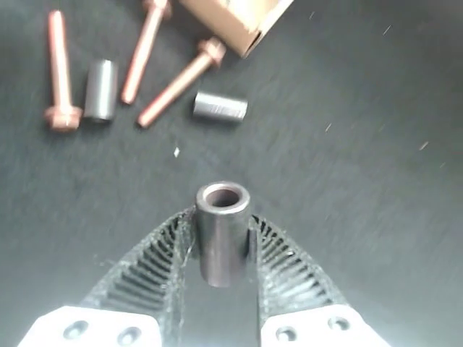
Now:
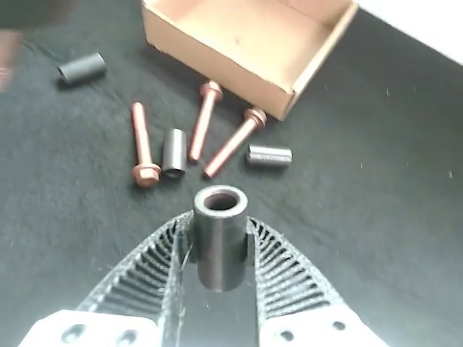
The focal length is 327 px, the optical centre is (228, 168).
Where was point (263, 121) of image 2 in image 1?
[221, 58]
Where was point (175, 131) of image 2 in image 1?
[104, 63]
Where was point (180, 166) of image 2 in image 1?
[108, 113]
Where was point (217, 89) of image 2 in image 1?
[165, 7]
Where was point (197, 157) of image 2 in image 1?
[130, 100]
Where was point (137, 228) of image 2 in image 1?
[52, 183]
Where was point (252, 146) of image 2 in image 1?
[201, 93]
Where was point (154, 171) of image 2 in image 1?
[73, 119]
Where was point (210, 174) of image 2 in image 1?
[146, 123]
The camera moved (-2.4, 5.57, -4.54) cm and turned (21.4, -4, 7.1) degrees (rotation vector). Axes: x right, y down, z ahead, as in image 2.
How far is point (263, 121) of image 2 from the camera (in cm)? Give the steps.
Same point in image 1: (221, 58)
Lens distortion: small
With the camera's turn undone = (221, 58) rotated by (-21.4, 4, -7.1) degrees = (238, 184)
Disparity in y = 184 − 121 = 63 px
Pixels from centre = 184 − 168 = 16 px
Depth = (focal length × move down − pixels from centre × move ahead) / disparity = (327 × 5.57 − 16 × (-4.54)) / 63 = (1821.39 − (-72.64)) / 63 = 1894.03 / 63 = 30.1 cm
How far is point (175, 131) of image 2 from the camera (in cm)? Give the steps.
Same point in image 1: (104, 63)
Lens distortion: small
With the camera's turn undone = (104, 63) rotated by (-21.4, 4, -7.1) degrees = (130, 203)
Disparity in y = 203 − 131 = 72 px
Pixels from centre = 203 − 168 = 35 px
Depth = (focal length × move down − pixels from centre × move ahead) / disparity = (327 × 5.57 − 35 × (-4.54)) / 72 = (1821.39 − (-158.9)) / 72 = 1980.29 / 72 = 27.5 cm
